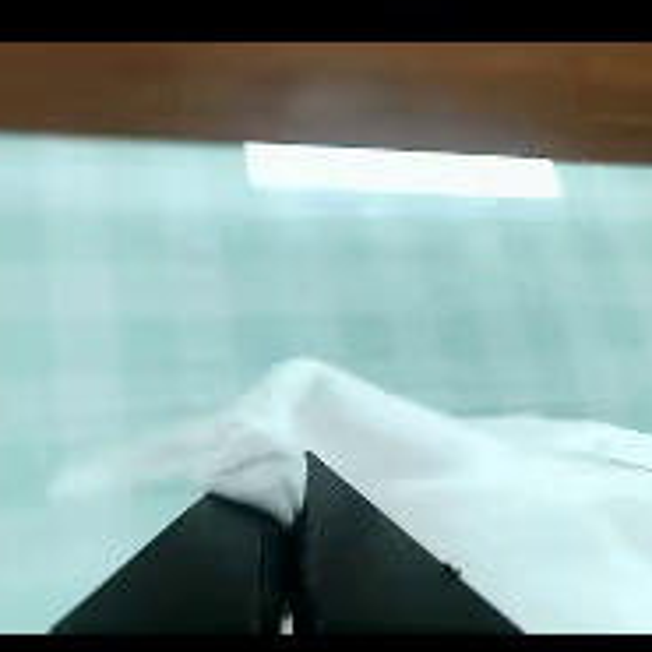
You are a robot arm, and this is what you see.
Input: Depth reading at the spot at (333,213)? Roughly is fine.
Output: 64 centimetres
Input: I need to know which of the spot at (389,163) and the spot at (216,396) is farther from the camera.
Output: the spot at (389,163)
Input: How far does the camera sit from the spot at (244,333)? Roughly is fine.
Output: 56 centimetres
